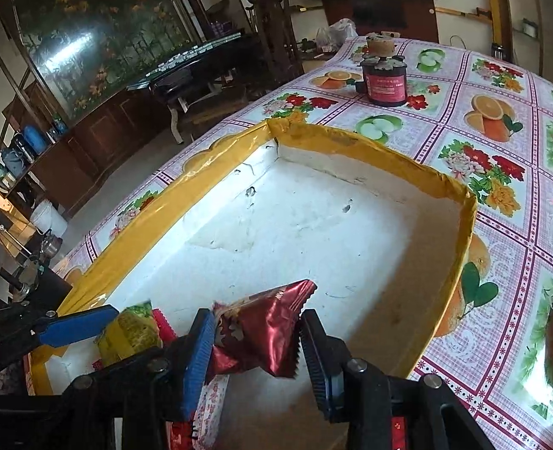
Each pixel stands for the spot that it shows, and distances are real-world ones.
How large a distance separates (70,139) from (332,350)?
9.221 ft

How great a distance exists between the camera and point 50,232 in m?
1.740

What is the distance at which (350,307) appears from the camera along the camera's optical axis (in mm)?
140

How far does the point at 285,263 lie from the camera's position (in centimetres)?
17.1

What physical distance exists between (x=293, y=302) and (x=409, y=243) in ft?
0.299

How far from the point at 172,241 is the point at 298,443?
169 millimetres

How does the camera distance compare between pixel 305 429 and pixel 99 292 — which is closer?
pixel 305 429

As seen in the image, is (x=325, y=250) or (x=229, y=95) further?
(x=229, y=95)

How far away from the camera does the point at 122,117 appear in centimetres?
219.1

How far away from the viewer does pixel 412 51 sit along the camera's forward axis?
0.338 m

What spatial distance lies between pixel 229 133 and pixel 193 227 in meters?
0.155

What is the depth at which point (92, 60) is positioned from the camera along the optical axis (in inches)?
69.46

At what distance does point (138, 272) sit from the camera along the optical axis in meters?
0.182

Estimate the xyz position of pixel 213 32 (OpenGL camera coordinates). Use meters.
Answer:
(-0.701, 2.368, -2.474)

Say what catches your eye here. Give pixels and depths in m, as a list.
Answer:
- red-and-white wrapper (207,418): 0.098 m
- dark red snack packet (262,334): 0.105 m

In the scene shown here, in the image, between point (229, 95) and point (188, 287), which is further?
point (229, 95)

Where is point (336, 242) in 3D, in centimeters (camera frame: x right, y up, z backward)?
(4.0, -1.1, -17.2)

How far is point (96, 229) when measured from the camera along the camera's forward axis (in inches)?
10.25
